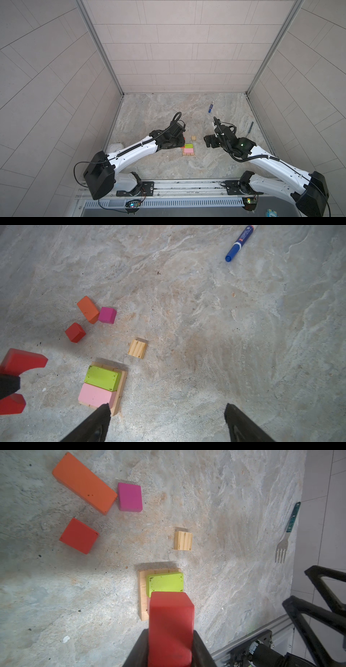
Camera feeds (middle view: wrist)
the red cube @ x=75, y=332 left/right of gripper:
left
gripper translation to the magenta cube @ x=107, y=315 (centimeters):
left 12.7, up 1.7, forward 20.3
TCP approach distance the small tan block @ x=137, y=349 (centimeters):
14.8
